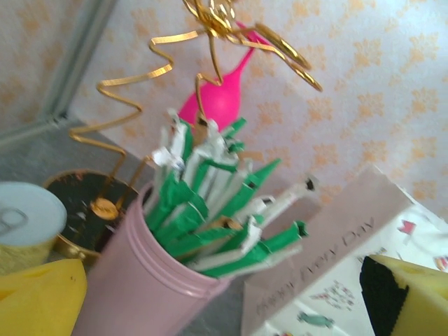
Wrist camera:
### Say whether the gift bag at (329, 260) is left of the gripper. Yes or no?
No

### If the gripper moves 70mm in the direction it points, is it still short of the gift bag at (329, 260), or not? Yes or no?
Yes

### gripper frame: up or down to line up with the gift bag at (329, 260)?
Down

